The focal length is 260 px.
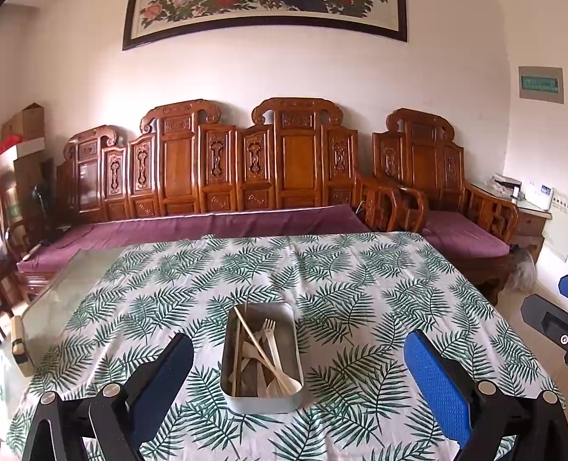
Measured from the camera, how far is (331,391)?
0.359 meters

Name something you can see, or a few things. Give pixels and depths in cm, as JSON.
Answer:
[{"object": "fern-print tablecloth", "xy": [342, 277], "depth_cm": 66.5}, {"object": "pale fork", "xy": [270, 332], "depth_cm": 45.3}, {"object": "metal tray", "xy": [262, 400], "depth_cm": 30.4}]

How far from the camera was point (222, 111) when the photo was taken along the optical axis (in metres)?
1.432

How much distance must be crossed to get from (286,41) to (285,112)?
1.593 feet

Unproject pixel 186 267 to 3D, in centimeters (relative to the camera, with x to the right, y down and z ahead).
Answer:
(-28.4, 10.2, 71.6)

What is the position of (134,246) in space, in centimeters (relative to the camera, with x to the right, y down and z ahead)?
(-55.4, 4.6, 85.5)

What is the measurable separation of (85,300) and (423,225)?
4.100ft

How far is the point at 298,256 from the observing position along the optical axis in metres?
0.767

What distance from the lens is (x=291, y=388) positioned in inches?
14.03

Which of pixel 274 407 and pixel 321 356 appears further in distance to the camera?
pixel 321 356

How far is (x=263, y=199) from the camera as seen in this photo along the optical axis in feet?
4.962

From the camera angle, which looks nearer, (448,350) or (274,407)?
(274,407)

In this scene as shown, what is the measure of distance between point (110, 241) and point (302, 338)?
3.928 ft

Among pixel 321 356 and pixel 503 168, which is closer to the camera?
pixel 321 356

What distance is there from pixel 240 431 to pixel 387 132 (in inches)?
64.38

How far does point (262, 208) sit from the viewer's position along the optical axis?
4.989 feet

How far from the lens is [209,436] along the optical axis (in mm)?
281

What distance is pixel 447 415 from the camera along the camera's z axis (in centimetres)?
6.1
